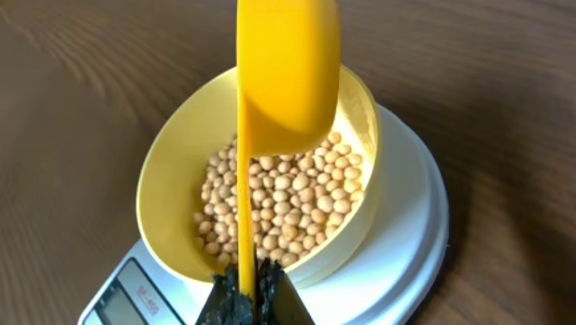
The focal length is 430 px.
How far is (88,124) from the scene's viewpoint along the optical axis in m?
0.407

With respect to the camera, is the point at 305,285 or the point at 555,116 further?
the point at 555,116

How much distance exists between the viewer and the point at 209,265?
0.663 feet

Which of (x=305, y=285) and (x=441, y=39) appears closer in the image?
(x=305, y=285)

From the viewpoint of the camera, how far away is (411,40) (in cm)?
30.7

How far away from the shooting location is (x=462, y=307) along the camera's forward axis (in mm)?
208

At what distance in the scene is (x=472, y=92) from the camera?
0.876ft

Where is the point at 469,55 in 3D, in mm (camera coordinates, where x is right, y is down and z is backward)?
(113, -68, -282)

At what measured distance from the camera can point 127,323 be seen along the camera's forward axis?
9.67 inches

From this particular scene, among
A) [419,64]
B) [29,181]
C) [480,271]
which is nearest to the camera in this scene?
[480,271]

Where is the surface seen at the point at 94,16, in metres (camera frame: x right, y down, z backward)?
(-0.254, -0.192, -0.535)

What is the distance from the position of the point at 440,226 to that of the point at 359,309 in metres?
0.055

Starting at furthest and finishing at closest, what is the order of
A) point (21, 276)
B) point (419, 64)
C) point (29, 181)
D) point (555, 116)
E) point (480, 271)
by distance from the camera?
point (29, 181), point (21, 276), point (419, 64), point (555, 116), point (480, 271)

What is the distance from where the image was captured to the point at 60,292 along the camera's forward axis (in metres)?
0.303

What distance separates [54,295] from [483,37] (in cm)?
34.7

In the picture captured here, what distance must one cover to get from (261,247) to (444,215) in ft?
0.285

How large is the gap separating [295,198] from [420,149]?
65 mm

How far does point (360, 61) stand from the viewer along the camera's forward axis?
31.3 centimetres

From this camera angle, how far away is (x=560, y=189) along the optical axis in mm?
220

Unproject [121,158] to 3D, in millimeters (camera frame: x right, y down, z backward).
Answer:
(-145, -3, -359)

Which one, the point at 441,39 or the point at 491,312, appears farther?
the point at 441,39

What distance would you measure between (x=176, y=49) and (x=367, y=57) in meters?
0.199

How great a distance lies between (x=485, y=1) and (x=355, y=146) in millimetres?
161
